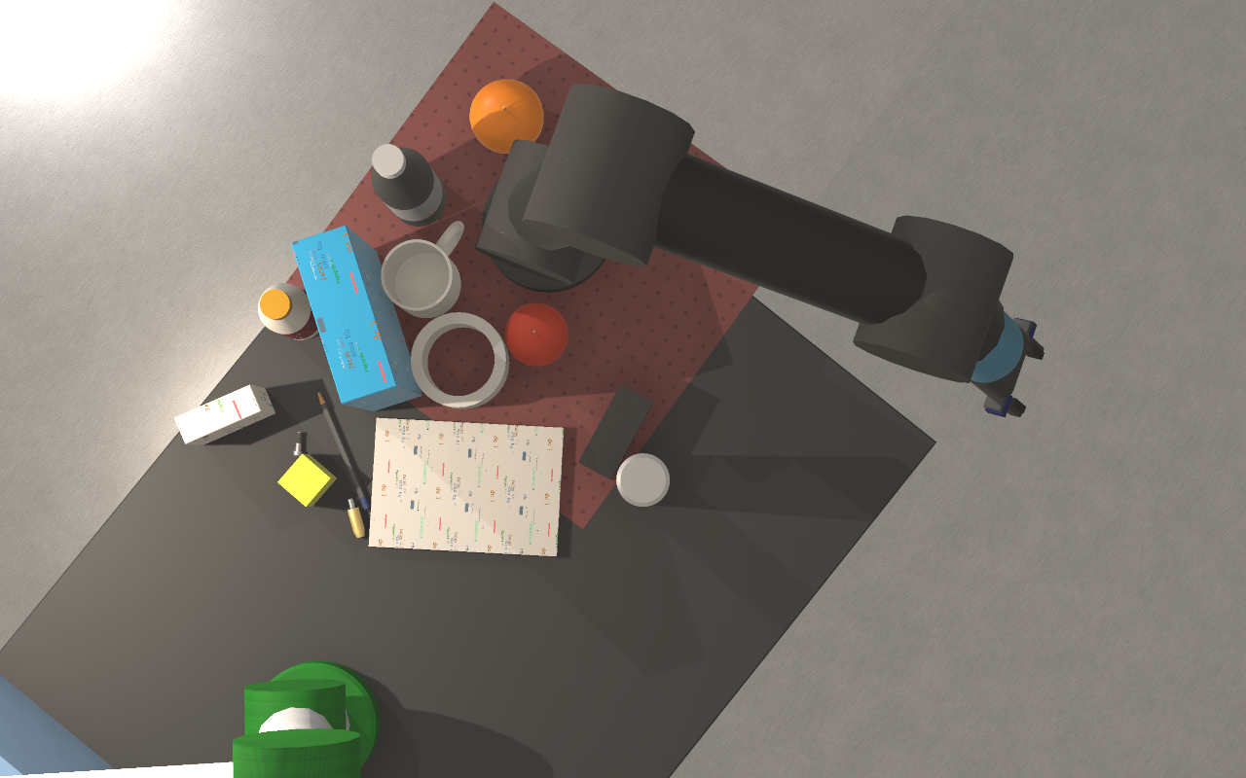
Prompt: Between the cube seen at x=307, y=479 and the surface at x=310, y=738, which is further from where the shot was taken?
Response: The cube seen at x=307, y=479.

Prompt: Depth estimate for the pencil seen at x=344, y=452, please. No need to be exact.
Response: 1.8 m.

Prompt: Which of these is closer to the viewer: the plug seen at x=355, y=519 or the surface at x=1198, y=241?
Response: The plug seen at x=355, y=519.

Prompt: Give me the range from the camera to the box seen at x=355, y=320. No need to be exact.
Response: 1.7 m.

Prompt: distance camera the surface at x=1042, y=247
No need to be exact.
Response: 2.8 m.

